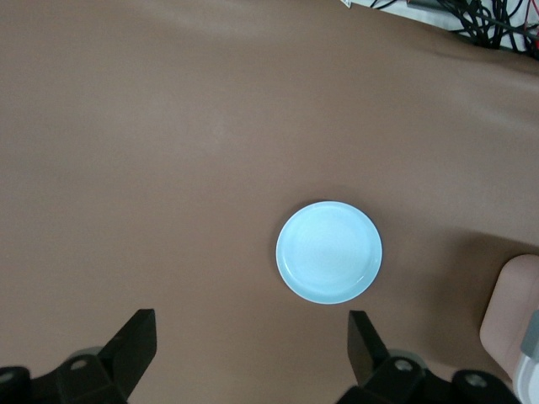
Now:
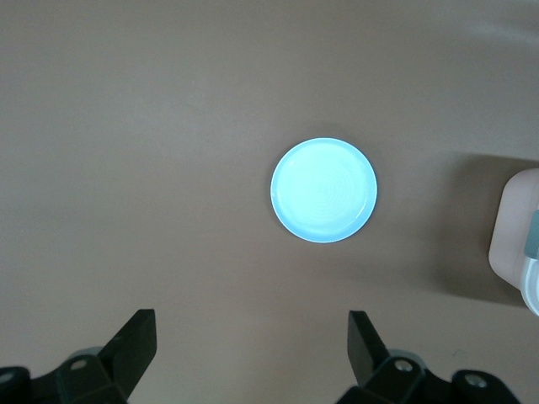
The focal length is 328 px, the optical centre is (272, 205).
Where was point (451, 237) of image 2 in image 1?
[447, 309]
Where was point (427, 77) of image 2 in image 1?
[442, 152]
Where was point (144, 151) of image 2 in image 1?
[150, 190]
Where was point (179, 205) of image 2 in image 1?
[180, 249]
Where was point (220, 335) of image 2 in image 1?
[208, 382]
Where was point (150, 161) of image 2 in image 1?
[155, 201]
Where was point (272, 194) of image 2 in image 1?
[277, 248]
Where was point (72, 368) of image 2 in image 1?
on the gripper
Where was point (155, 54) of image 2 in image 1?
[172, 94]
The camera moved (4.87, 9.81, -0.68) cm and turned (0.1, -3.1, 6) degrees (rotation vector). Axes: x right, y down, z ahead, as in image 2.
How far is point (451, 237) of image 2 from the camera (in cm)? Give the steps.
Same point in image 1: (447, 309)
Lens distortion: small
With the camera's turn undone = (447, 309) rotated by (-0.1, 3.1, -6) degrees = (481, 293)
Parallax in y = 293 - 237 = 56 px
Pixels from centre = 293 - 205 = 88 px
Depth = (focal length * move down - pixels from centre * move ahead) / parallax = (328 * 9.81 - 88 * (-0.68)) / 56 = (3217.68 - (-59.84)) / 56 = 3277.52 / 56 = 58.5 cm
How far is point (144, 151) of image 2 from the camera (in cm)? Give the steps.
Same point in image 1: (150, 190)
Lens distortion: small
With the camera's turn undone = (150, 190) rotated by (-0.1, 3.1, -6) degrees = (169, 203)
Parallax in y = 203 - 151 = 52 px
Pixels from centre = 203 - 205 = -2 px
Depth = (focal length * move down - pixels from centre * move ahead) / parallax = (328 * 9.81 - (-2) * (-0.68)) / 52 = (3217.68 - 1.36) / 52 = 3216.32 / 52 = 61.9 cm
